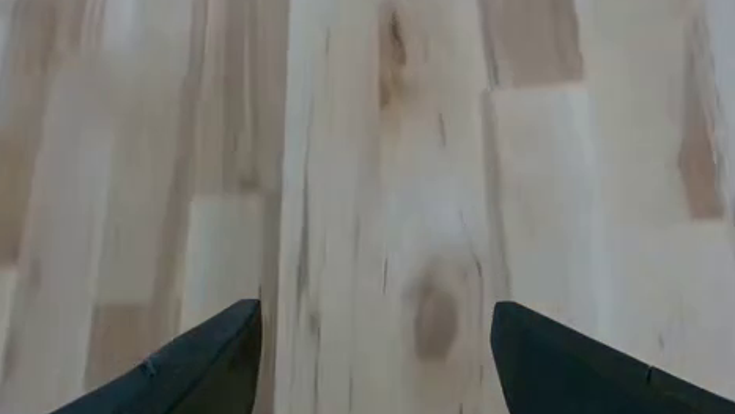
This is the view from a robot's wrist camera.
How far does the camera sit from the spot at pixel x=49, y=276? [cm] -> The spot at pixel x=49, y=276 sits about 22.9 centimeters away.
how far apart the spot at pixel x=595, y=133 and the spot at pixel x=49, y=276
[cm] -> Around 25.0 centimeters.
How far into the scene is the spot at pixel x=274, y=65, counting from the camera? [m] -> Roughly 0.246 meters from the viewpoint.
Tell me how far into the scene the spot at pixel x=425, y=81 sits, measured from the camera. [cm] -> The spot at pixel x=425, y=81 sits about 23.2 centimeters away.
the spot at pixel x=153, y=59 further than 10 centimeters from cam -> Yes.
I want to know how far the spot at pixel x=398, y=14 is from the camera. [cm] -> Around 24.5 centimeters.
